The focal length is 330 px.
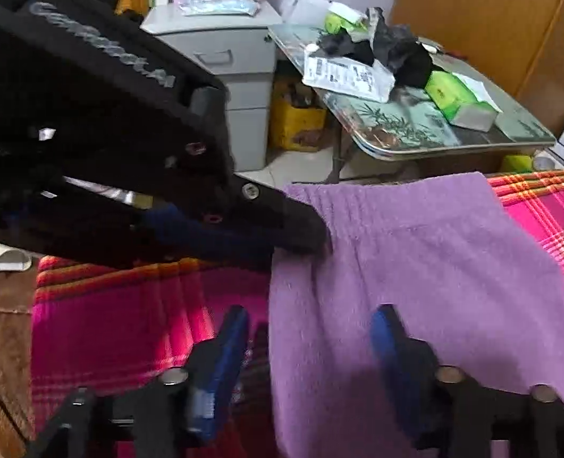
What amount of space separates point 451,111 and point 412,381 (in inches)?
22.61

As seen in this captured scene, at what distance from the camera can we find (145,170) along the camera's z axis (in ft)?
0.255

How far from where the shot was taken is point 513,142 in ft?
1.712

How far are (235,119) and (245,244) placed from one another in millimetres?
994

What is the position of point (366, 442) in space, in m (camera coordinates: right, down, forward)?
(0.028, 0.076, 0.096)

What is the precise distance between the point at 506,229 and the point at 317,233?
0.109 meters

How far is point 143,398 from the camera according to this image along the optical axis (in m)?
0.068

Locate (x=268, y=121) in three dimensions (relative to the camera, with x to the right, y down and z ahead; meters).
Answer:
(-0.052, -0.368, 1.092)

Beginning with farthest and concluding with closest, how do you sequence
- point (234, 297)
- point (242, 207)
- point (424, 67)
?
point (424, 67)
point (234, 297)
point (242, 207)

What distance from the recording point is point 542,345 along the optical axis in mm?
119

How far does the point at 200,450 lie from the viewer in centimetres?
10.4

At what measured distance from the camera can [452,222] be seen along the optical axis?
14.9cm

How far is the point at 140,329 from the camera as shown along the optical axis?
134 millimetres

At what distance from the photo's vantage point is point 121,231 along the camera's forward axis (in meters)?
0.116

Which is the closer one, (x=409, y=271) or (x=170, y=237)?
(x=170, y=237)

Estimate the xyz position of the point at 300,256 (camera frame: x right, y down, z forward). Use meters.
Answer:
(0.007, 0.011, 0.133)

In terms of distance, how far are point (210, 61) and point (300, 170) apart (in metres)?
0.549

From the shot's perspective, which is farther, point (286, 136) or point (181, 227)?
point (286, 136)

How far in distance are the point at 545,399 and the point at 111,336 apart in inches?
6.40

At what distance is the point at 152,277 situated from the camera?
0.152 meters

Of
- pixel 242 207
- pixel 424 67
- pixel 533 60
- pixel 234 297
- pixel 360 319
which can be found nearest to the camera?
pixel 242 207

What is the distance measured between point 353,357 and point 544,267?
0.397ft

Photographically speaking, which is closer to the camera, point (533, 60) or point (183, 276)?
point (183, 276)
